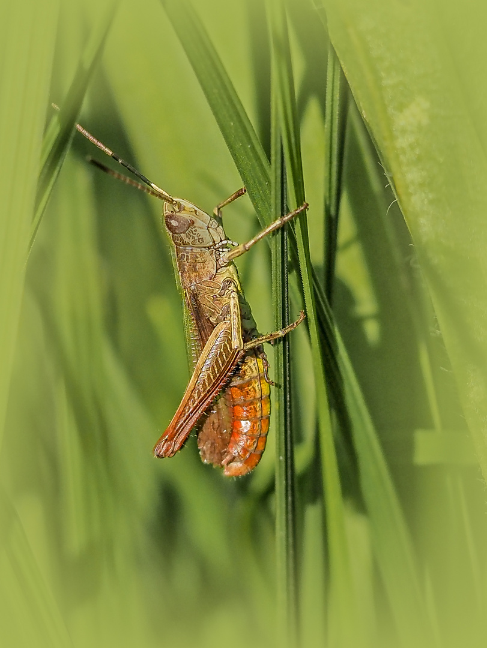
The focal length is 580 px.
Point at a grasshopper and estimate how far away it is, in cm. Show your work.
Position in the image: (215, 334)
Edge pixels: (54, 106), (241, 474)
Size in the image = √((241 − 54)² + (474 − 106)²) = 413 px
True size ≈ 2.5 cm
Depth = focal length × true size ÷ size in the image = 580 × 2.5 ÷ 413 = 3.5 cm
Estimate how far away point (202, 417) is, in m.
0.035
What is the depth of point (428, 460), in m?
0.034
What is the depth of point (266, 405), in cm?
3.5
